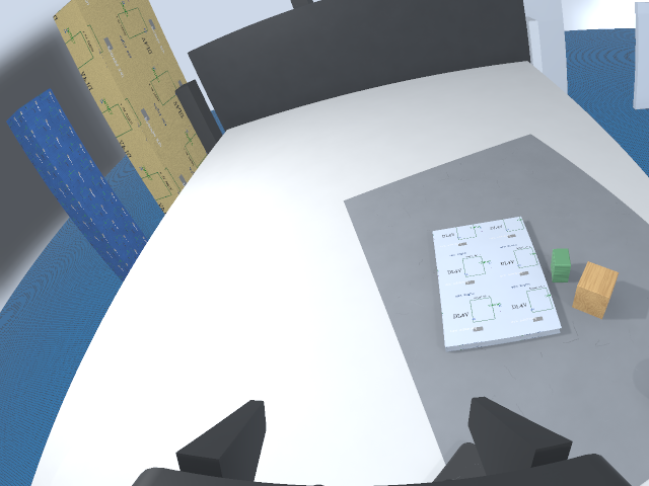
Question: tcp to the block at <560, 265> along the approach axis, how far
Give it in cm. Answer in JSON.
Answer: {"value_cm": 26.6}

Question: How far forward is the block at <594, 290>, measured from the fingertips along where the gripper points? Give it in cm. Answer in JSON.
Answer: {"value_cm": 21.1}

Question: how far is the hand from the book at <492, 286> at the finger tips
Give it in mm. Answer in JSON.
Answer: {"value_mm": 351}

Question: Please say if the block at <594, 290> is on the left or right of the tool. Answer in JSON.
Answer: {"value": "right"}

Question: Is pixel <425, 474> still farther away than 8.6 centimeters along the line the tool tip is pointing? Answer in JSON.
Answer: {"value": true}

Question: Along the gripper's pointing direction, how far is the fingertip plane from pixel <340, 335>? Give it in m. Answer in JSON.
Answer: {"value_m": 0.330}

